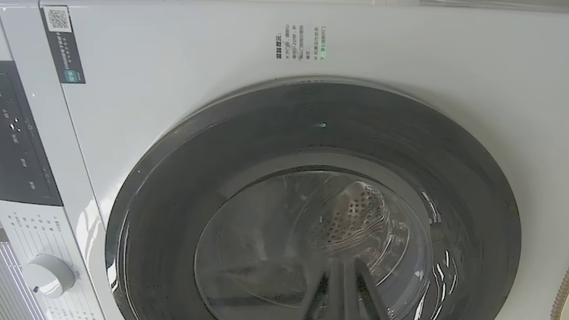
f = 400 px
- the spot at pixel 259,152 z-depth (m): 0.39
- 3D distance between the spot at pixel 545,260 and the spot at pixel 135,74 (m): 0.52
- range to the spot at pixel 229,268 (m): 0.50
- estimated depth of the spot at pixel 135,74 (m): 0.39
- farther one between the spot at pixel 545,260 and the spot at pixel 156,9: spot at pixel 545,260
